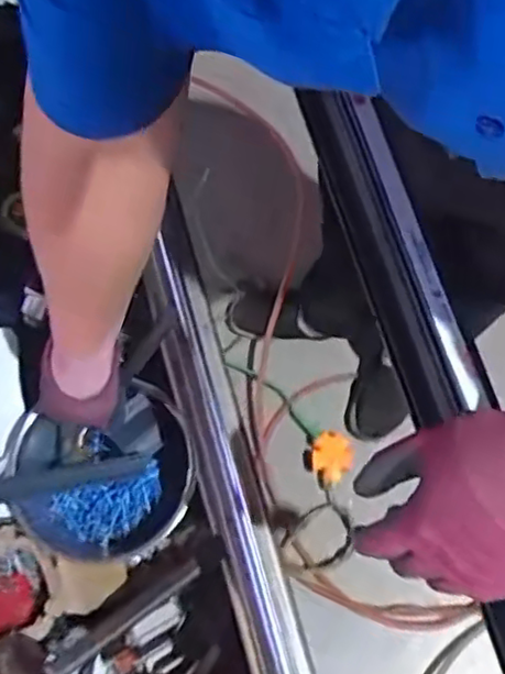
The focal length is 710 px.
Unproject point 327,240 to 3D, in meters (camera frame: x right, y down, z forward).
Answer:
(0.137, -0.177, 1.302)

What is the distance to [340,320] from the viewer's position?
1.377 meters

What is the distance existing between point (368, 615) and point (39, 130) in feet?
3.843

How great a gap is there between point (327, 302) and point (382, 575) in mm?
552

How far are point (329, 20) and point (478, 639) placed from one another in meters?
1.344

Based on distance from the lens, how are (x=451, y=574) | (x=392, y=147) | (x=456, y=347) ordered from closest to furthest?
(x=451, y=574), (x=456, y=347), (x=392, y=147)

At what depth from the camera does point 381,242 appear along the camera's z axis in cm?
59.4

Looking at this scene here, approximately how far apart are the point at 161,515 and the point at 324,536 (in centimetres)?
63.7

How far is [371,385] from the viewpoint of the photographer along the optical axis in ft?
4.869

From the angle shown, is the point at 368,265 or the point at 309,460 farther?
the point at 309,460

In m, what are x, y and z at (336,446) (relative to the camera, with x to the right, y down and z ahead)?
(0.176, 0.232, 1.474)

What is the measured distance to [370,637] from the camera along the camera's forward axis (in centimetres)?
135.1

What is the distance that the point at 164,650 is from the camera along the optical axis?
82.2 centimetres

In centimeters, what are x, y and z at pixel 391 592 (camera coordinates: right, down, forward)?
(27.6, 50.8, 138.1)

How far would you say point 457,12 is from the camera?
331 millimetres

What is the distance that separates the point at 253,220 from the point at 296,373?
38.0cm

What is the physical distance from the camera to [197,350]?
0.735m

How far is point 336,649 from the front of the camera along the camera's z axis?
133.1 centimetres

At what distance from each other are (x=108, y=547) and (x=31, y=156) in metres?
0.518

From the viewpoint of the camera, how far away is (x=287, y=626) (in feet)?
2.199

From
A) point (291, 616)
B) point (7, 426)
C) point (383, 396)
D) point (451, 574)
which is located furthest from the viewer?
point (383, 396)

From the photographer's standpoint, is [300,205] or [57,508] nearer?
[57,508]
